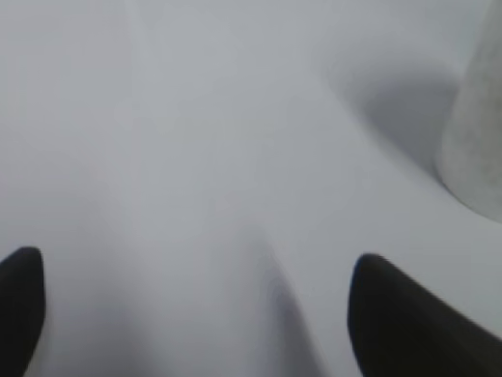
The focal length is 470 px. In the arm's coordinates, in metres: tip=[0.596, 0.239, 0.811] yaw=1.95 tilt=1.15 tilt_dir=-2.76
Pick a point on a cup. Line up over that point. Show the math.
Cup: at (478, 149)
Going straight down, the gripper lands at: (202, 343)
Error right in the picture: about 0.098 m
Error up in the picture: about 0.058 m
Picture right, in the arm's axes = (cos(yaw), sin(yaw)) = (cos(1.95), sin(1.95)) = (-0.370, 0.929)
Picture up, in the arm's axes = (-sin(yaw), cos(yaw)) = (-0.929, -0.370)
Move = error right * picture right + error up * picture up = 0.098 * (-0.370, 0.929) + 0.058 * (-0.929, -0.370) = (-0.090, 0.070) m
Goal = tip + move = (0.596, 0.239) + (-0.090, 0.070) = (0.506, 0.309) m
Length of the move = sqrt((-0.090)^2 + 0.070^2) = 0.114 m
Lined up already (within 0.02 m)? 0.114 >= 0.02, so no
